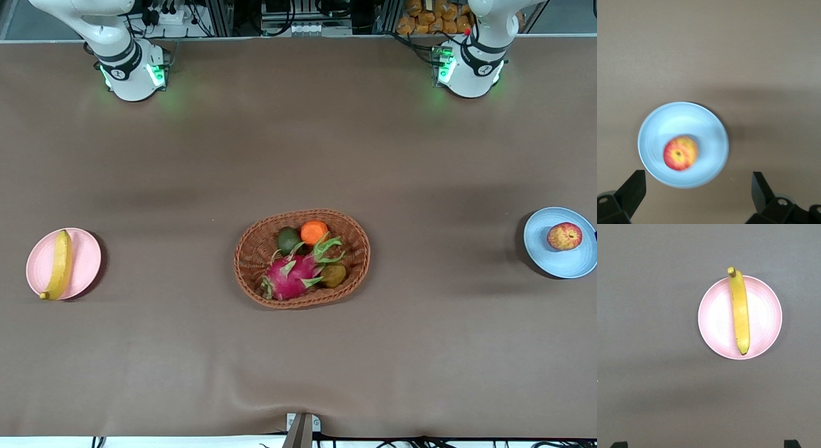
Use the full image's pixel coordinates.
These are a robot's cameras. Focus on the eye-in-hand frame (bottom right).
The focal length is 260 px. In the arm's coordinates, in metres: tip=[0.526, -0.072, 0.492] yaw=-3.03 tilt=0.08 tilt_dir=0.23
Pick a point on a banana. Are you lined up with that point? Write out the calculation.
Banana: at (739, 310)
Spot straight below the gripper: (733, 348)
Error right in the image ≈ 0.017 m
Error up in the image ≈ 0.090 m
Image right, in the arm's axes = (cos(yaw), sin(yaw)) = (cos(-3.03), sin(-3.03)) = (-0.994, -0.111)
Image up, in the arm's axes = (-sin(yaw), cos(yaw)) = (0.111, -0.994)
Move = error right × image right + error up × image up = 0.017 × (-0.994, -0.111) + 0.090 × (0.111, -0.994) = (-0.007, -0.091) m
Target = tip + move = (0.526, -0.072) + (-0.007, -0.091) = (0.519, -0.163) m
Length of the move = √((-0.007)² + (-0.091)²) = 0.091 m
Lined up (within 0.02 m)? 0.091 ≥ 0.02, so no
